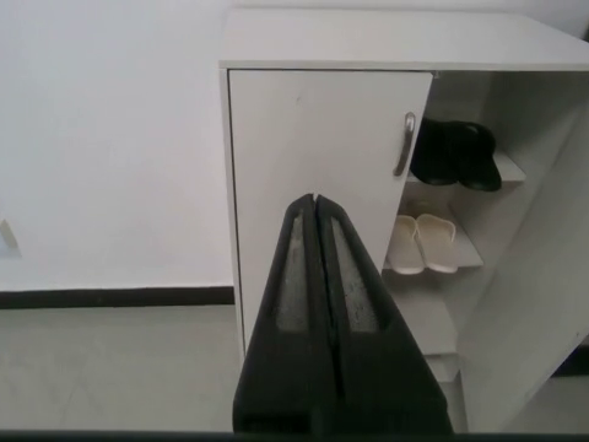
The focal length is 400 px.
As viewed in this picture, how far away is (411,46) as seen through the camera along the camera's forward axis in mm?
512

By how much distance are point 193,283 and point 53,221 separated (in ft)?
1.187

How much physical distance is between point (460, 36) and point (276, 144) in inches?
11.83

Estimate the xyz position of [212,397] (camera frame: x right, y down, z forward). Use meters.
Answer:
(-0.191, 0.410, 0.923)

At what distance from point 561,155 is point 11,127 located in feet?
3.107

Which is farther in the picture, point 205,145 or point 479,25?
point 205,145

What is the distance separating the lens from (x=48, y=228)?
0.908 metres

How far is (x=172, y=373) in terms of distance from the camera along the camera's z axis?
95.8cm

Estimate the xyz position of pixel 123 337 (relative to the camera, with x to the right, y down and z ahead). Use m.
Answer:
(-0.442, 0.299, 1.018)

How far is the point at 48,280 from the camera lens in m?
1.012

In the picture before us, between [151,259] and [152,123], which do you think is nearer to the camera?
[152,123]

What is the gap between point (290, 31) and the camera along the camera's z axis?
54.2cm

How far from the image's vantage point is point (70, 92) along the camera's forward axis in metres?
0.722

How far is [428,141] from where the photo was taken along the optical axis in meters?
0.714

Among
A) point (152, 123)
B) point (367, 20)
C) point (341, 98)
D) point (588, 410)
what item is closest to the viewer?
point (341, 98)

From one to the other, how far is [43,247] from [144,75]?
1.691 feet

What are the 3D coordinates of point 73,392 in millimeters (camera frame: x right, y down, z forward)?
(-517, 400, 913)

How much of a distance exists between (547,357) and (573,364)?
45.9 cm

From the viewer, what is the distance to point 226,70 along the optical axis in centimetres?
44.0

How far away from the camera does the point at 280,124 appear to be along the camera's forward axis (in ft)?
1.621

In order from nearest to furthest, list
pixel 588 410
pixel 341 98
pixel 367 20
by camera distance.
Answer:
pixel 341 98 → pixel 367 20 → pixel 588 410

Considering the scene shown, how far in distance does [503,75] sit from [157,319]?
0.967 m

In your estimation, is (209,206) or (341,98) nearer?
(341,98)
